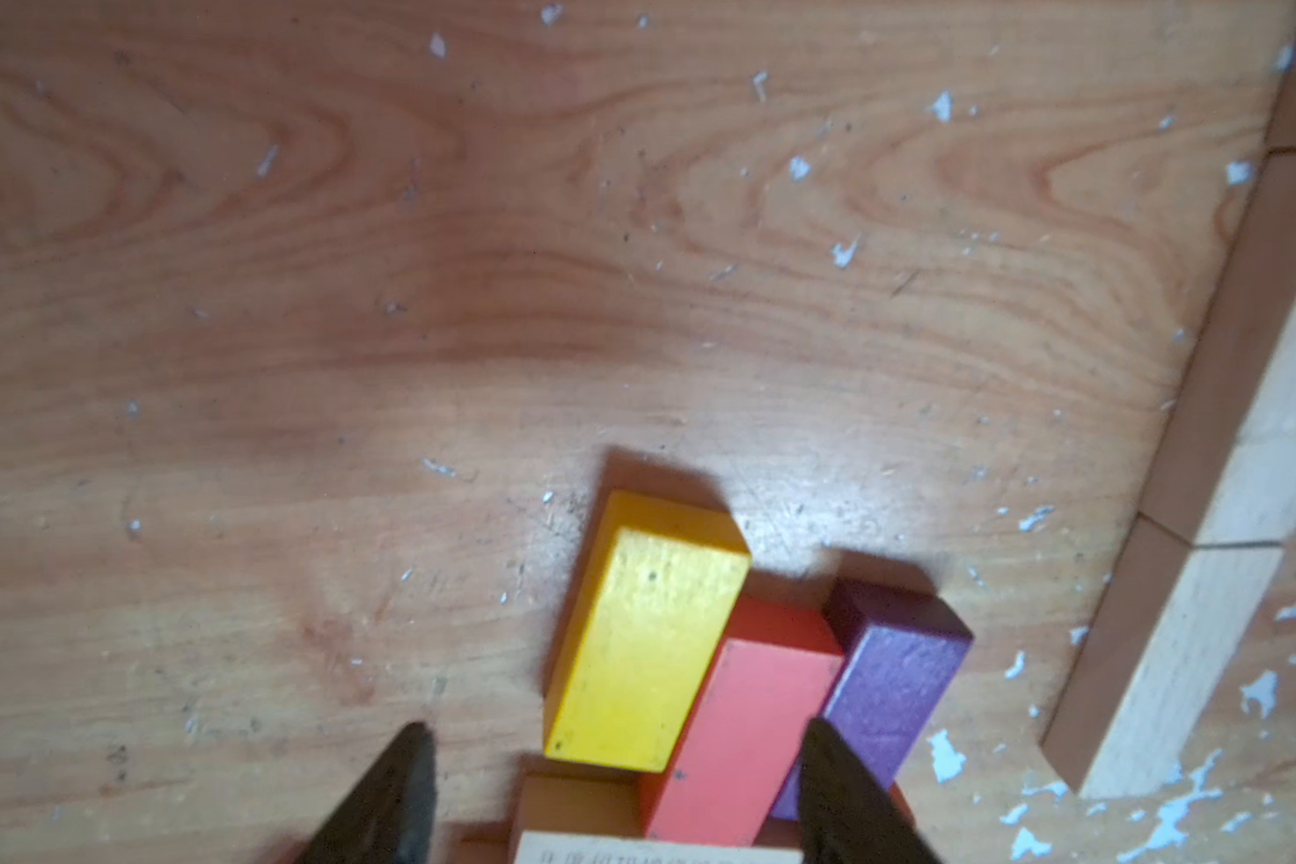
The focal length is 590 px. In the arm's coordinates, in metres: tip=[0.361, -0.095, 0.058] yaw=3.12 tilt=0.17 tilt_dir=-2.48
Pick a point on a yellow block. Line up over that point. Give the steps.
Yellow block: pixel (642, 637)
Spot straight below the gripper: (598, 625)
Error right in the picture: about 0.009 m
Error up in the picture: about -0.003 m
Picture right, in the arm's axes = (cos(yaw), sin(yaw)) = (cos(3.12), sin(3.12)) = (-1.000, 0.022)
Picture up, in the arm's axes = (-sin(yaw), cos(yaw)) = (-0.022, -1.000)
Move = error right * picture right + error up * picture up = 0.009 * (-1.000, 0.022) + (-0.003) * (-0.022, -1.000) = (-0.009, 0.003) m
New position = tip + move = (0.361, -0.095) + (-0.009, 0.003) = (0.352, -0.092) m
Length of the move = sqrt((-0.009)^2 + 0.003^2) = 0.009 m
Lined up before moving (within 0.02 m)? 0.009 < 0.02, so yes
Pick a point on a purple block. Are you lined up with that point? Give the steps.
Purple block: pixel (889, 683)
Spot straight below the gripper: (598, 625)
Error right in the picture: about 0.067 m
Error up in the picture: about -0.022 m
Picture right, in the arm's axes = (cos(yaw), sin(yaw)) = (cos(3.12), sin(3.12)) = (-1.000, 0.022)
Picture up, in the arm's axes = (-sin(yaw), cos(yaw)) = (-0.022, -1.000)
Move = error right * picture right + error up * picture up = 0.067 * (-1.000, 0.022) + (-0.022) * (-0.022, -1.000) = (-0.067, 0.023) m
New position = tip + move = (0.361, -0.095) + (-0.067, 0.023) = (0.294, -0.072) m
Length of the move = sqrt((-0.067)^2 + 0.023^2) = 0.071 m
Lined up (within 0.02 m)? 0.071 >= 0.02, so no
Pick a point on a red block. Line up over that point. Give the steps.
Red block: pixel (750, 728)
Spot straight below the gripper: (598, 625)
Error right in the picture: about 0.035 m
Error up in the picture: about -0.030 m
Picture right, in the arm's axes = (cos(yaw), sin(yaw)) = (cos(3.12), sin(3.12)) = (-1.000, 0.022)
Picture up, in the arm's axes = (-sin(yaw), cos(yaw)) = (-0.022, -1.000)
Move = error right * picture right + error up * picture up = 0.035 * (-1.000, 0.022) + (-0.030) * (-0.022, -1.000) = (-0.034, 0.031) m
New position = tip + move = (0.361, -0.095) + (-0.034, 0.031) = (0.327, -0.064) m
Length of the move = sqrt((-0.034)^2 + 0.031^2) = 0.046 m
Lined up before moving (within 0.02 m)? 0.046 >= 0.02, so no
